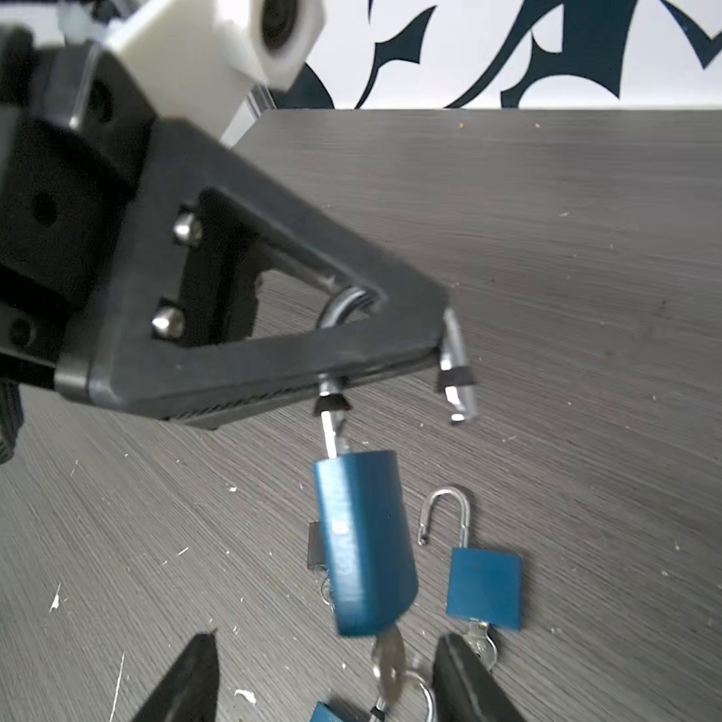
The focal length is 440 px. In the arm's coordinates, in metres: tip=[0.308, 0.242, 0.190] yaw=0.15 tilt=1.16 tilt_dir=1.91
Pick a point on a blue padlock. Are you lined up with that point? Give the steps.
Blue padlock: at (364, 543)
Where the gripper would land if lowered vertically: (466, 713)
Gap right in the image ≈ 0.014 m (measured in the arm's xy plane; from this camera angle, the point appears left of the landing spot)
Gap up in the image ≈ 0.017 m
Image right, in the arm's axes = (cos(yaw), sin(yaw)) = (cos(0.15), sin(0.15)) = (0.989, 0.149)
Image up, in the arm's axes = (-sin(yaw), cos(yaw)) = (-0.149, 0.989)
Move = gap right × image right + gap up × image up = 0.014 × (0.989, 0.149) + 0.017 × (-0.149, 0.989) = (0.011, 0.019) m
Target = tip + move = (0.308, 0.242) + (0.011, 0.019) = (0.319, 0.261) m
Length of the move = √(0.011² + 0.019²) = 0.022 m
Lined up (within 0.02 m)? 0.022 ≥ 0.02, so no
